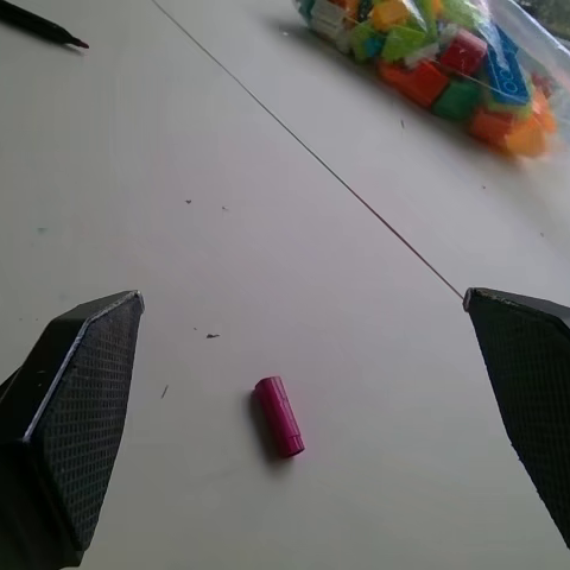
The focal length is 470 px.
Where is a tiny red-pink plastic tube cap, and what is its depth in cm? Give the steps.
Pixel: (271, 397)
Opposite edges: (265, 378), (292, 455)
Size in the image = sqrt((292 - 265)^2 + (455 - 378)^2) = 82 px
Physical size: about 3.2 cm
Depth = focal length * physical size / size in the image = 470 * 3.2 / 82 = 18.3 cm
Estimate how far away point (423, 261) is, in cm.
33.1
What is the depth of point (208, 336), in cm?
21.7
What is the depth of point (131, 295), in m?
0.098
